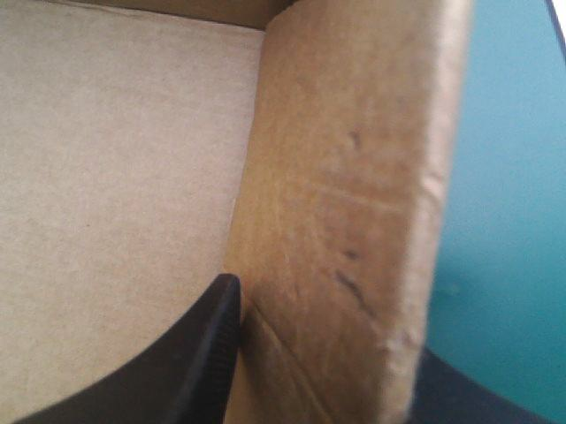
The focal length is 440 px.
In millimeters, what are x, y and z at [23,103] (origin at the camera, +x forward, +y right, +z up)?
(181, -106, 36)

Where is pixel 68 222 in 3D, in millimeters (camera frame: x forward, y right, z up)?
(179, -87, -12)

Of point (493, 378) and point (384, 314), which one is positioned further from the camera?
point (493, 378)

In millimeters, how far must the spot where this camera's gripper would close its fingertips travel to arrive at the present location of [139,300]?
79

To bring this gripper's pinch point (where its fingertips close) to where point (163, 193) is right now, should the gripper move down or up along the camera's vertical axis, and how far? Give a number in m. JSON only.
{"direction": "up", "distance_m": 0.032}

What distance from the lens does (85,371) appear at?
0.179 metres

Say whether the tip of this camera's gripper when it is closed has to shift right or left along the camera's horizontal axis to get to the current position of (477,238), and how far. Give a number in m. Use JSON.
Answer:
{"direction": "right", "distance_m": 0.070}

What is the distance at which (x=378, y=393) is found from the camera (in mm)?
61

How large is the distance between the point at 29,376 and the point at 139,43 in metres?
0.144

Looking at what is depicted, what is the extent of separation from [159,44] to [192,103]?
2.7 cm

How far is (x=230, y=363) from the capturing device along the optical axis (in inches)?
4.18

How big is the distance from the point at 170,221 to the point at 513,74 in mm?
139

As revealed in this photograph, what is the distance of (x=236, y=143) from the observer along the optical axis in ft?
0.555

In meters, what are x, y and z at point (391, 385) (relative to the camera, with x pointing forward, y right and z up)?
(0.060, 0.015, -0.026)

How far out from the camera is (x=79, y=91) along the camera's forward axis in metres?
0.177

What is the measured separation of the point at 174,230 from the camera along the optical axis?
0.172 metres

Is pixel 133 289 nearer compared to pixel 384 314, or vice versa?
pixel 384 314

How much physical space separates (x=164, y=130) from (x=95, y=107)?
3.0cm

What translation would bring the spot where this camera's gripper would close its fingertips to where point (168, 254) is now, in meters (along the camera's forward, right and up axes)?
(0.051, -0.046, 0.007)

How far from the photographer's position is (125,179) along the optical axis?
0.573ft

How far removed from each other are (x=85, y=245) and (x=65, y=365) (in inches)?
1.98

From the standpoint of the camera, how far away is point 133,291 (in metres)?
0.175

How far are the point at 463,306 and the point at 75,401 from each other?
0.140 metres

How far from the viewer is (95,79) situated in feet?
0.578
